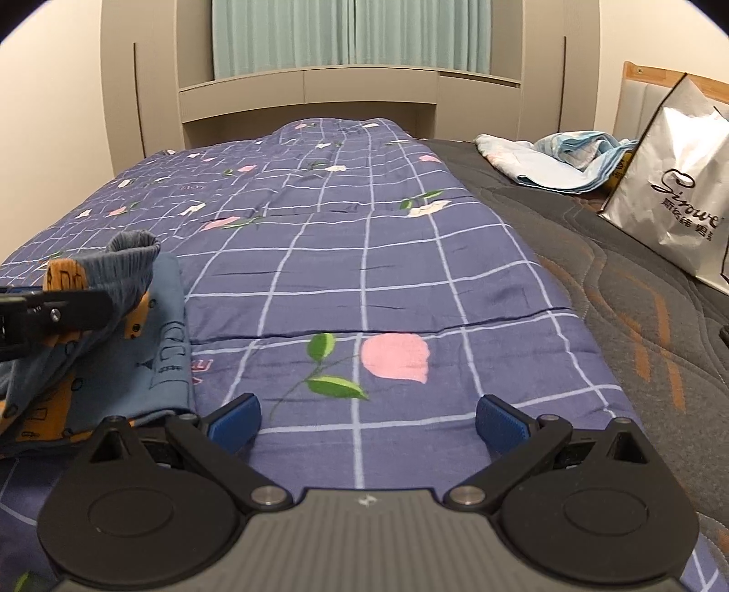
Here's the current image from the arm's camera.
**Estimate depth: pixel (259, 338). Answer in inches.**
It's about 8.0 inches away.

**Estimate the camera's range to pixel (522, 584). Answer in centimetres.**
3.3 centimetres from the camera.

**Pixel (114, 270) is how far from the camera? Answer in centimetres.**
About 12.8 centimetres from the camera.

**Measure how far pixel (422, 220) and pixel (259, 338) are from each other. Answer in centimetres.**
I get 21.4 centimetres.

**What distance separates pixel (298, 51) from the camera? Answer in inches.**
Roughly 61.1 inches.

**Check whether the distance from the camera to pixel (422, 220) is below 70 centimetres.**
yes

